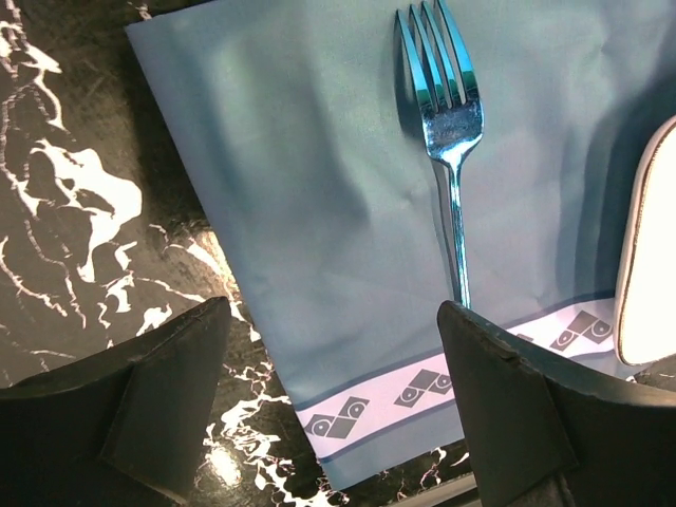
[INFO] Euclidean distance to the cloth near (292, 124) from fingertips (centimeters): 7.4
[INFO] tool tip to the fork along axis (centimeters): 5.9
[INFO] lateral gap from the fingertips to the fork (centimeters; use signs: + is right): 4.3
